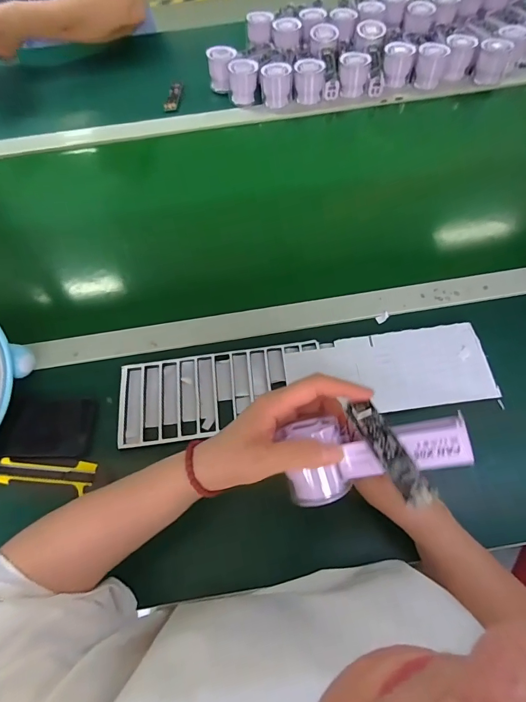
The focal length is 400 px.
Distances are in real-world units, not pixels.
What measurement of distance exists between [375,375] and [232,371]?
0.184 m

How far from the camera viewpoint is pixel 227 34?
1.134m

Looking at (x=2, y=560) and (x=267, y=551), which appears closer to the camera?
(x=2, y=560)

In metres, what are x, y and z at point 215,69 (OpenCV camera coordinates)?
(-0.088, -0.523, 0.737)

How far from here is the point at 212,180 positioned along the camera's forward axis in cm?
127.5

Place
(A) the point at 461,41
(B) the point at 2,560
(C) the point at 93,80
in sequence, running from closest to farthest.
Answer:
1. (B) the point at 2,560
2. (A) the point at 461,41
3. (C) the point at 93,80

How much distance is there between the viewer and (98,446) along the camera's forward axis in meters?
0.482

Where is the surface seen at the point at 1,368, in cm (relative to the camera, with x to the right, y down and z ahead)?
(-31.8, 2.1, 48.1)

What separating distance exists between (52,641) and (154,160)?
120.8 centimetres

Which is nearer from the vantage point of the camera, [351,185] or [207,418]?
[207,418]

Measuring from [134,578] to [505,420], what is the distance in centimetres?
57.7

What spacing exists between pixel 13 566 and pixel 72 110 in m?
1.072

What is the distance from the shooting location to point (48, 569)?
330mm

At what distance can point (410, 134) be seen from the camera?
33.16 inches

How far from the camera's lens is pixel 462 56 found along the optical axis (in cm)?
72.3

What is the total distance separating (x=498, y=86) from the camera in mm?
756

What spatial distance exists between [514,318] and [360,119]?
0.494m

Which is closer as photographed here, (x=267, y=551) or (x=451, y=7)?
(x=267, y=551)

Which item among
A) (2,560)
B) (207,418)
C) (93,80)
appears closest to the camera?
(2,560)

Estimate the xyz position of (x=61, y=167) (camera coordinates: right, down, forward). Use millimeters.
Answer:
(-517, -472, 1018)

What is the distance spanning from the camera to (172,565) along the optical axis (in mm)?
551

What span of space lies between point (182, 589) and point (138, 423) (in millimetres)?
243

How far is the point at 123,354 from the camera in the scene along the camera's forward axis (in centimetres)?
53.7
